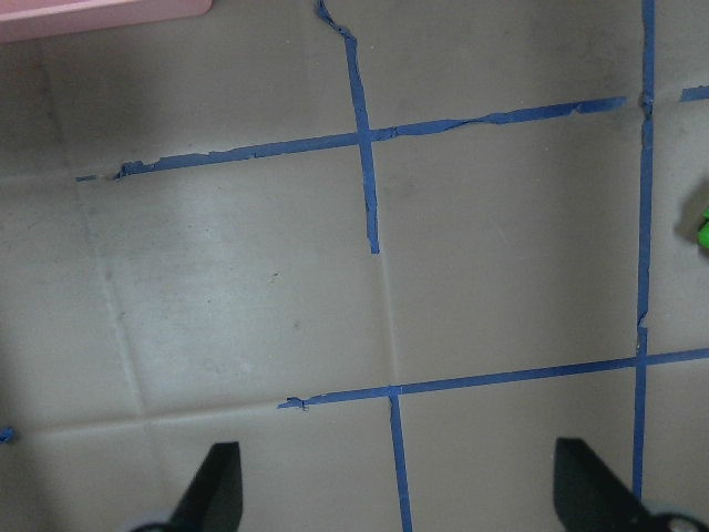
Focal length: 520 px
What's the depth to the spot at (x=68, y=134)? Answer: 43.6 centimetres
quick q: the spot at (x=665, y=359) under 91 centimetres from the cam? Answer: Yes
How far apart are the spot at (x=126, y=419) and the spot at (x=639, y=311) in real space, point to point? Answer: 50.4 centimetres
